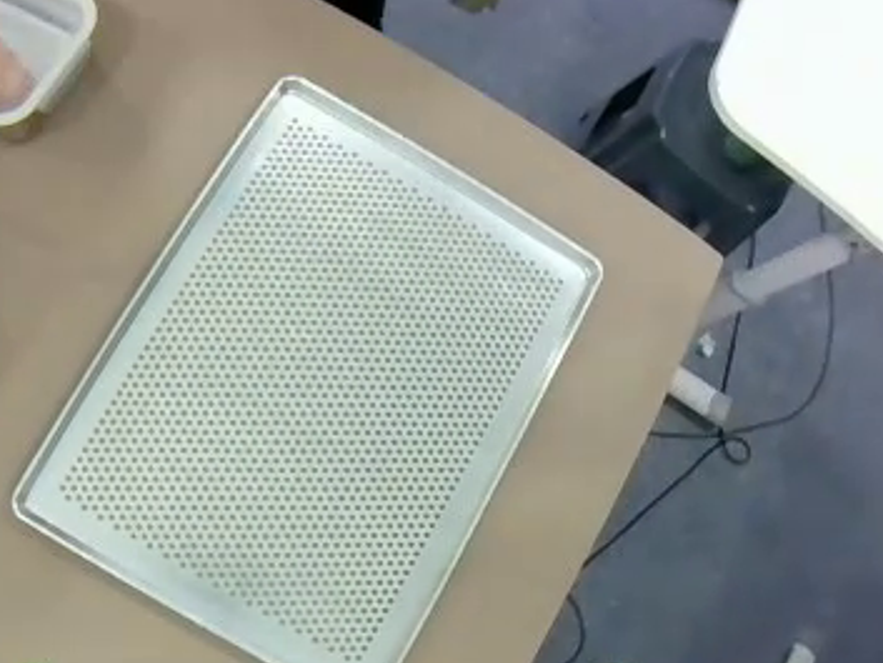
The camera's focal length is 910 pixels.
I'm about to grab the perforated tray. How wide is it? A rough figure will do. Say it as you would aloud.
Answer:
Thirty-one centimetres
